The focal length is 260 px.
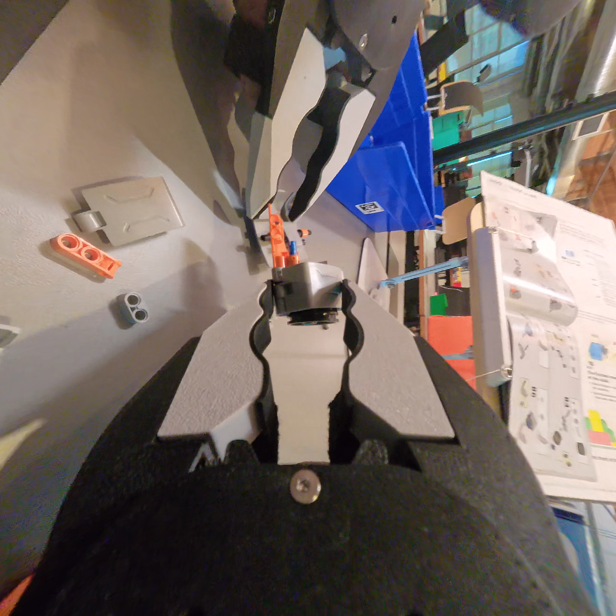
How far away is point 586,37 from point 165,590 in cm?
689.2

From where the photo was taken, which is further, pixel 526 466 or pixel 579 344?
pixel 579 344

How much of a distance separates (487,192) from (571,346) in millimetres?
244

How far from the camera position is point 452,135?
2635 mm

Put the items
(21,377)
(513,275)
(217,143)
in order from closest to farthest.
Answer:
(21,377)
(217,143)
(513,275)

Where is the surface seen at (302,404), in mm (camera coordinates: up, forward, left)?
(-94, 253, 6)

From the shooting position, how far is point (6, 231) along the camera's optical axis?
0.09 m

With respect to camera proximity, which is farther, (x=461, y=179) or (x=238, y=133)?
(x=461, y=179)

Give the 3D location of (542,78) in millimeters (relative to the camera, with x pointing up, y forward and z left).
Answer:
(4260, 4790, -4338)

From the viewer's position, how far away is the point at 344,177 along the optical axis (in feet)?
0.92

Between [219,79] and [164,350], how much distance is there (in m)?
0.19

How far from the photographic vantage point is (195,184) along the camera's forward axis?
16.4 cm

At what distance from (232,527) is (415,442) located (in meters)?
0.04

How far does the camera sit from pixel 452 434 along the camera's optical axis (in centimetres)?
6.2

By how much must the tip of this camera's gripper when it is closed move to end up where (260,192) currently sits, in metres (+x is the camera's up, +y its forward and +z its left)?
(0.061, 0.019, 0.032)

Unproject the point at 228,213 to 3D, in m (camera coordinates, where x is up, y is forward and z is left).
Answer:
(0.068, 0.186, 0.057)

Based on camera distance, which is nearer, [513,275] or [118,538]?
[118,538]

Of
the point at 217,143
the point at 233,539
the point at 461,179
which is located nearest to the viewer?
the point at 233,539

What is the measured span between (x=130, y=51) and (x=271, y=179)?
91mm

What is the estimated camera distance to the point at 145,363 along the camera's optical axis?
0.13 metres

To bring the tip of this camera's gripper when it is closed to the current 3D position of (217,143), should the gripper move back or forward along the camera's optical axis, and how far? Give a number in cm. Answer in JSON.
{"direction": "forward", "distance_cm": 2.7}

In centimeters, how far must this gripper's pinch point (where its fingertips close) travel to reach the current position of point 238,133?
13.8

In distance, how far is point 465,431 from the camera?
2.48 inches

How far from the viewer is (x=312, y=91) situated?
144 millimetres

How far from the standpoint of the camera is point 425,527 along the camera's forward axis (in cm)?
4.4

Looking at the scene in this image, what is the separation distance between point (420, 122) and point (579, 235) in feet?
1.07

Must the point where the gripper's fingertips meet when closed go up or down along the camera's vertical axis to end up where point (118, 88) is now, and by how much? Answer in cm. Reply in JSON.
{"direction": "up", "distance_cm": 9.4}
